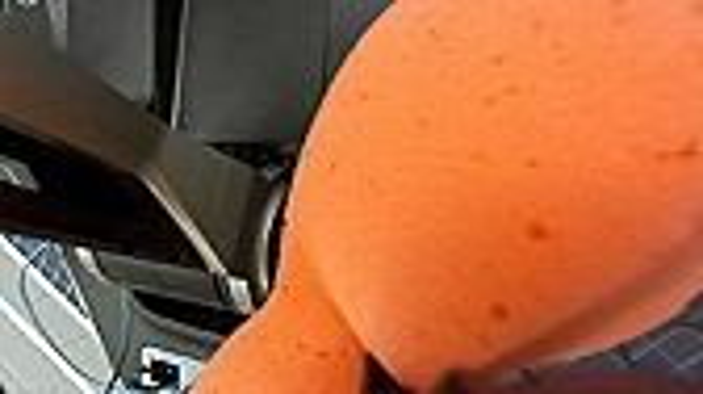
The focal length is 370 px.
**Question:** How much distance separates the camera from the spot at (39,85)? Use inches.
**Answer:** 5.7in

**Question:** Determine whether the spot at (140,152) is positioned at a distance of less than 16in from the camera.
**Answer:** Yes

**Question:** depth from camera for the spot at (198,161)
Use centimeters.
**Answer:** 21.4cm

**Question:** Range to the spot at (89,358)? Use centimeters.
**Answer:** 99.0cm

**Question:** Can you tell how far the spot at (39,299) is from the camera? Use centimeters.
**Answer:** 102.3cm

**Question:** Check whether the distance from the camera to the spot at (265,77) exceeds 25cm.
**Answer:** Yes

